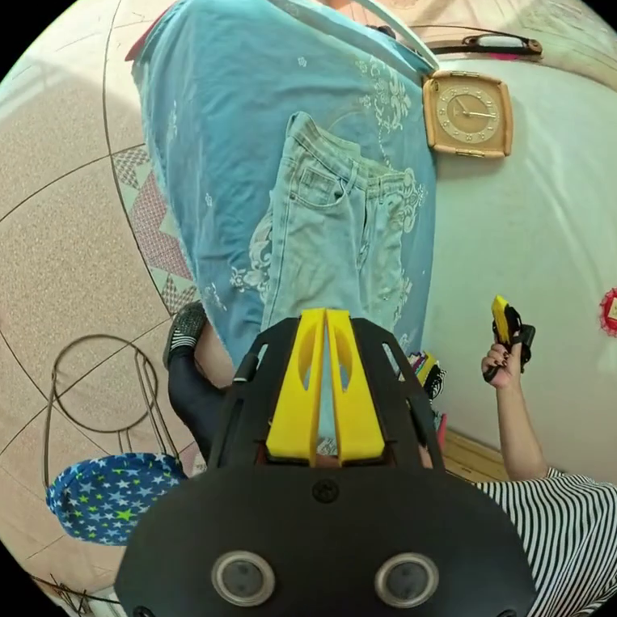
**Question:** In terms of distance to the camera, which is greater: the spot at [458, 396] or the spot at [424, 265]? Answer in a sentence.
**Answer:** Of the spot at [458, 396] and the spot at [424, 265], the more distant from the viewpoint is the spot at [458, 396].

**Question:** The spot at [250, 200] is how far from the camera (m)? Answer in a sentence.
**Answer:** The range from the camera to the spot at [250, 200] is 0.43 m.

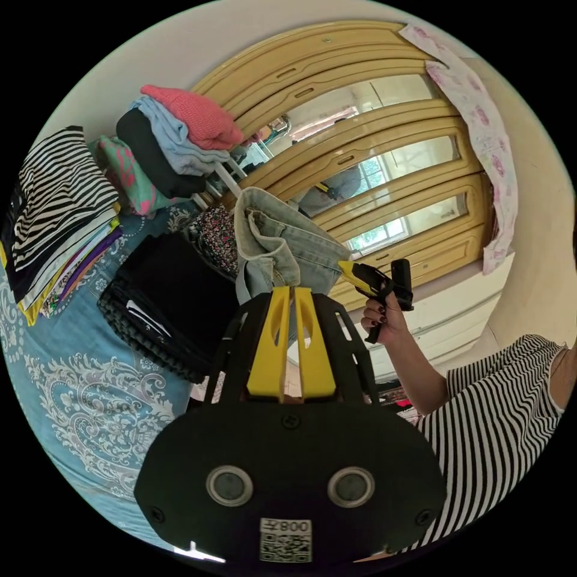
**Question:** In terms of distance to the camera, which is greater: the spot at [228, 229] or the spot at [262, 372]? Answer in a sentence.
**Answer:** Of the spot at [228, 229] and the spot at [262, 372], the more distant from the viewpoint is the spot at [228, 229].

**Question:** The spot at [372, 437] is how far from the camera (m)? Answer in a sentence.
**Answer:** The range from the camera to the spot at [372, 437] is 0.04 m.

